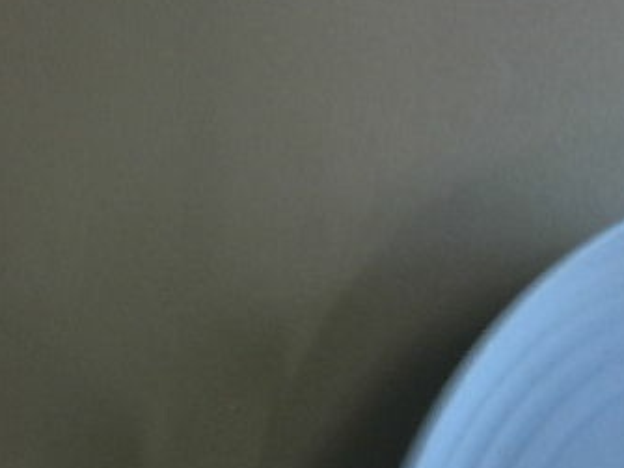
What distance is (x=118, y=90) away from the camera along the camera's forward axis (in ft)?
0.65

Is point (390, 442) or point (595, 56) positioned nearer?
point (390, 442)

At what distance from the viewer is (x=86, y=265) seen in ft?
0.63

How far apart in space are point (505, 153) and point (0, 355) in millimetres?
135

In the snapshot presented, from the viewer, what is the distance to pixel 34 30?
19.2cm

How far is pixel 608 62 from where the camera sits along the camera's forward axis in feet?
0.80

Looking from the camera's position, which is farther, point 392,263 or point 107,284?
point 392,263

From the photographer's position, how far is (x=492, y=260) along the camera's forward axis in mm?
227

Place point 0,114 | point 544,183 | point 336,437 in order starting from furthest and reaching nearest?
point 544,183 → point 336,437 → point 0,114

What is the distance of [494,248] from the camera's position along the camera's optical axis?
0.746ft

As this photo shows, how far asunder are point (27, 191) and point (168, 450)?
0.07 metres

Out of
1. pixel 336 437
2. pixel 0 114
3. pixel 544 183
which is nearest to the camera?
pixel 0 114

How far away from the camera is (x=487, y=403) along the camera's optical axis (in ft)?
0.67

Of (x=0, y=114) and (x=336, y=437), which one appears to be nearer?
(x=0, y=114)

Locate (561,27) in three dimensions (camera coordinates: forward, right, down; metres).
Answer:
(0.238, 0.069, -0.057)

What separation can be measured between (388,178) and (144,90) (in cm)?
6.3

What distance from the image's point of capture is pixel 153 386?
0.643 ft

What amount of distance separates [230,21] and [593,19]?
10.4cm

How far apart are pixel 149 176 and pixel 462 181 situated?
8.1 cm

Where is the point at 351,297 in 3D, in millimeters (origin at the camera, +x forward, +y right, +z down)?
(213, 10, 16)

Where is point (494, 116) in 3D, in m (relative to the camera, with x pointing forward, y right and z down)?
(0.230, 0.048, -0.031)

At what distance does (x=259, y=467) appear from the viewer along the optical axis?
0.20m
